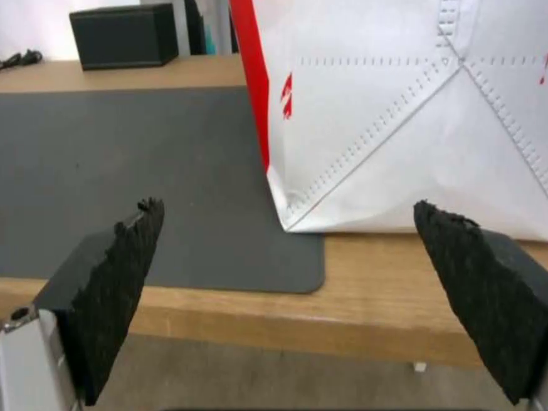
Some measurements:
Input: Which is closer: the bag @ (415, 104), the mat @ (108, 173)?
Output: the bag
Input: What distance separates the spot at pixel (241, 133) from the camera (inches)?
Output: 17.2 inches
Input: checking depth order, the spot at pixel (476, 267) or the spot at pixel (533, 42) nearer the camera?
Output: the spot at pixel (476, 267)
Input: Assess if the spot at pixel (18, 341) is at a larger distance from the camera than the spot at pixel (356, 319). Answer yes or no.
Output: no
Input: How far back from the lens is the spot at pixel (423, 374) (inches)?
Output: 41.9 inches
